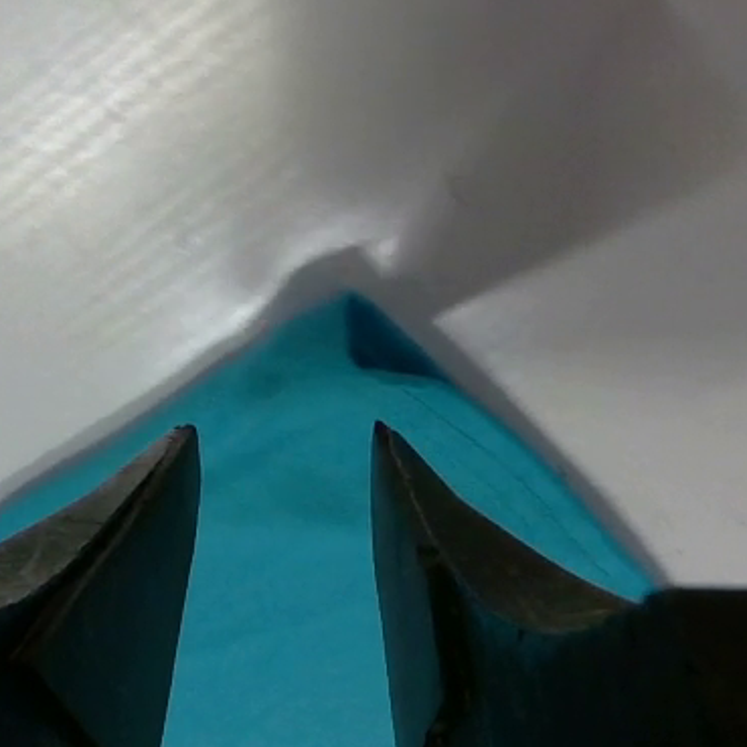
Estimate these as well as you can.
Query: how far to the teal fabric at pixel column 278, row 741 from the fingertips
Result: ~16.2 cm
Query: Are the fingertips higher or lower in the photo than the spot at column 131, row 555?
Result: higher
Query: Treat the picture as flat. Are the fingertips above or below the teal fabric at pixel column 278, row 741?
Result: above
